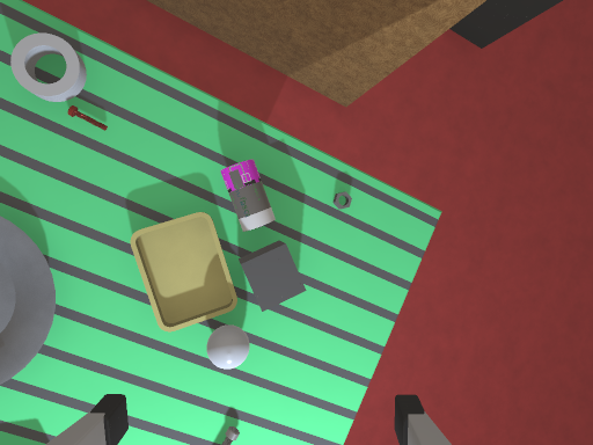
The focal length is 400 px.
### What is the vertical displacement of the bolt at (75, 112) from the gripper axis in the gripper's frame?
143 mm up.

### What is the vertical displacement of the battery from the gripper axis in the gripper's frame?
70 mm up.

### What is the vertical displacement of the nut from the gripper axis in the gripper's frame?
63 mm up.

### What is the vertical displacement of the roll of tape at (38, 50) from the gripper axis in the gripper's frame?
194 mm up.

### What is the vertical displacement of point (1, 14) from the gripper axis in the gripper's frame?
226 mm up.

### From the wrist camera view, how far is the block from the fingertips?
202 mm away.

